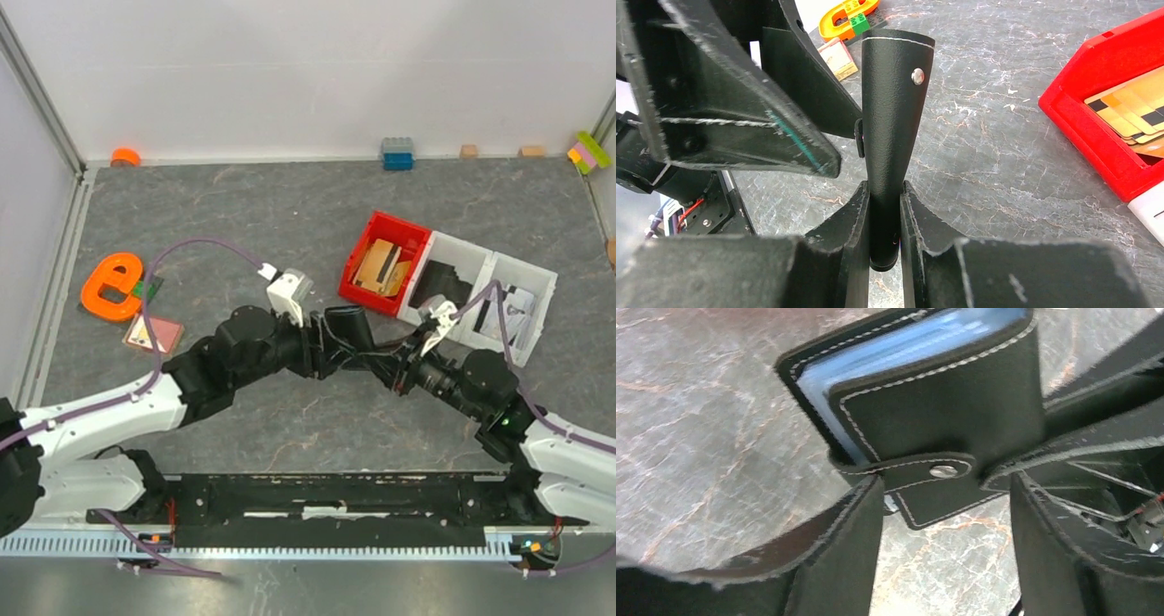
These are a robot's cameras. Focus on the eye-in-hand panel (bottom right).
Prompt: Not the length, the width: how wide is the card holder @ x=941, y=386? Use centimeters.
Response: 7.6 cm

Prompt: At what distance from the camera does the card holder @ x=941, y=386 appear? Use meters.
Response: 0.115 m

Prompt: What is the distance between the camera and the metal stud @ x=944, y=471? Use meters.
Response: 0.150 m

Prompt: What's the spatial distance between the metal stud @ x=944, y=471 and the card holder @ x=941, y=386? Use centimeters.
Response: 4.5 cm

